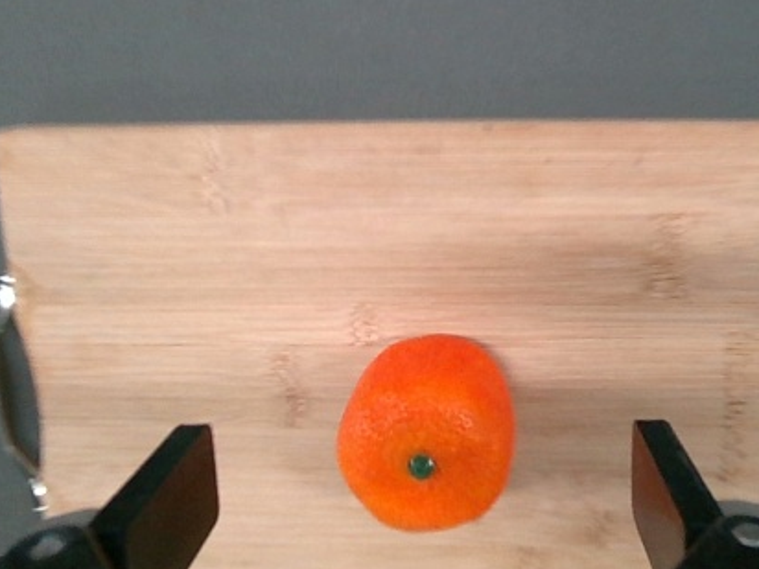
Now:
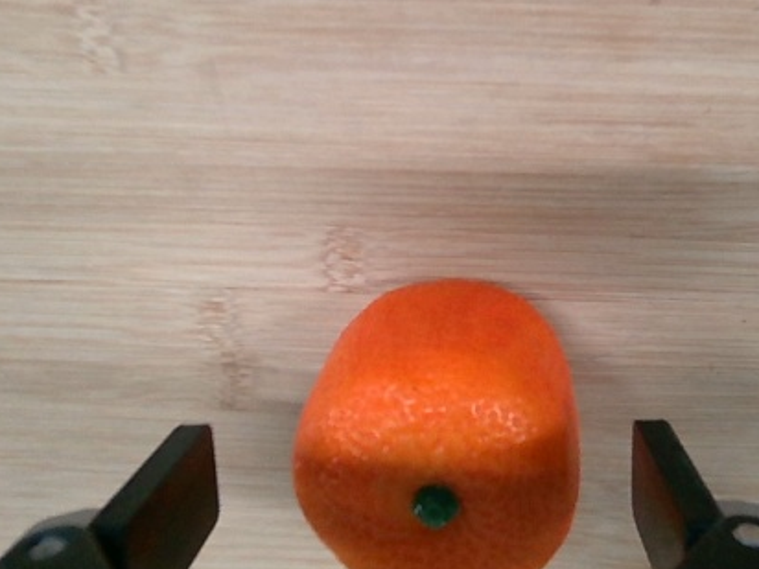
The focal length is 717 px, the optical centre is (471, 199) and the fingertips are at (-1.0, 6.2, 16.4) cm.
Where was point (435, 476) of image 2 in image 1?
[420, 447]
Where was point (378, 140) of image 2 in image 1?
[384, 249]
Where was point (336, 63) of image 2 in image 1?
[357, 204]
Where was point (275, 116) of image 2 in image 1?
[321, 237]
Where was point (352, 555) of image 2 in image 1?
[374, 503]
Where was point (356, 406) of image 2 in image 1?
[373, 408]
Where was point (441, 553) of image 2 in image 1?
[425, 495]
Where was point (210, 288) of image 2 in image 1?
[280, 345]
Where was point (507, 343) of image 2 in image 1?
[462, 370]
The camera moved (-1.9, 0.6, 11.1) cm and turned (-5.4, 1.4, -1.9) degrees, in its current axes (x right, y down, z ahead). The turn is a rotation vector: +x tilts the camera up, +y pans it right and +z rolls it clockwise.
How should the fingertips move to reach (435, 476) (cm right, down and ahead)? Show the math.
Match in image 1: (420, 447)
Lens distortion: small
Corrected for the turn = (420, 447) rotated by (5.4, -1.4, 1.9) degrees = (397, 372)
Parallax in y = 372 - 476 = -104 px
Pixels from centre = 372 - 199 = 173 px
Depth = (focal length × move down - pixels from centre × move ahead) / parallax = (717 × 0.6 - 173 × 11.1) / (-104) = (430.2 - 1920.3) / (-104) = -1490.1 / (-104) = 14.3 cm
Right of the camera = (x - centre x) × depth / focal length = (435 - 471) × 14.3 / 717 = -0.7 cm
Down from the camera = (y - centre y) × depth / focal length = (476 - 199) × 14.3 / 717 = 5.5 cm
From the fingertips = (right, down, depth) - fingertips = (-0.7, 5.5, 14.3) - (-1.0, 6.2, 16.4) = (0.3, -0.7, -2.1) cm
Between the fingers? yes
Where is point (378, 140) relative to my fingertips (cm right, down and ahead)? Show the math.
Match in image 1: (384, 249)
Lens distortion: small
Corrected for the turn = (384, 249) rotated by (5.4, -1.4, 1.9) degrees = (366, 178)
Parallax in y = 178 - 140 = 38 px
Pixels from centre = 178 - 199 = -21 px
Depth = (focal length × move down - pixels from centre × move ahead) / parallax = (717 × 0.6 - (-21) × 11.1) / 38 = (430.2 - (-233.1)) / 38 = 663.3 / 38 = 17.5 cm
Right of the camera = (x - centre x) × depth / focal length = (378 - 471) × 17.5 / 717 = -2.3 cm
Down from the camera = (y - centre y) × depth / focal length = (140 - 199) × 17.5 / 717 = -1.4 cm
From the fingertips = (right, down, depth) - fingertips = (-2.3, -1.4, 17.5) - (-1.0, 6.2, 16.4) = (-1.3, -7.6, 1.1) cm
Between the fingers? no
